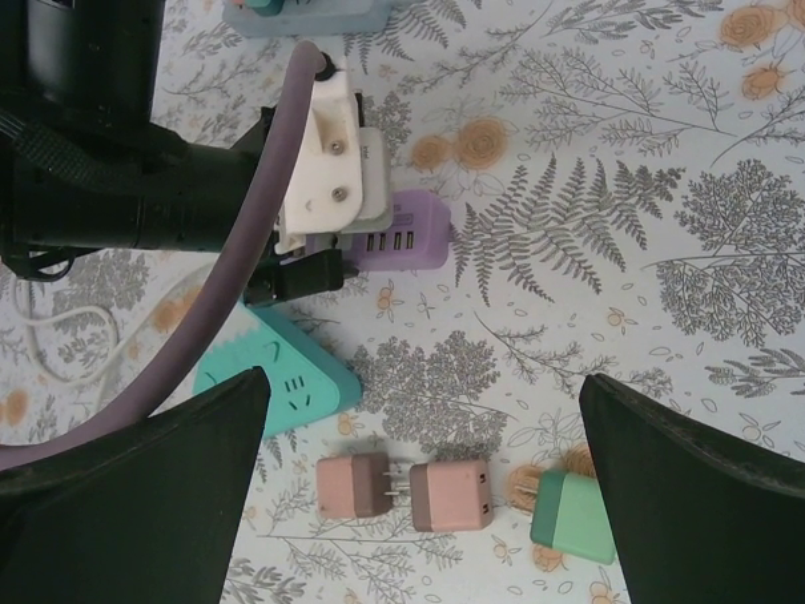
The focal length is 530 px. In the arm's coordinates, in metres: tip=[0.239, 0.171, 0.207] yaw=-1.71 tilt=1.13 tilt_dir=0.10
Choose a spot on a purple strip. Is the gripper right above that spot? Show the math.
Purple strip: at (406, 233)
Spot straight below the gripper: (570, 408)
Error right in the picture: about -0.097 m
Error up in the picture: about 0.118 m
Picture right, in the arm's axes = (cos(yaw), sin(yaw)) = (cos(-1.71), sin(-1.71)) = (-0.139, -0.990)
Picture up, in the arm's axes = (-sin(yaw), cos(yaw)) = (0.990, -0.139)
Move = error right * picture right + error up * picture up = -0.097 * (-0.139, -0.990) + 0.118 * (0.990, -0.139) = (0.130, 0.080) m
New position = tip + move = (0.239, 0.171) + (0.130, 0.080) = (0.369, 0.251) m
Distance to move = sqrt(0.130^2 + 0.080^2) = 0.153 m
Lined up (within 0.02 m)? 0.153 >= 0.02, so no
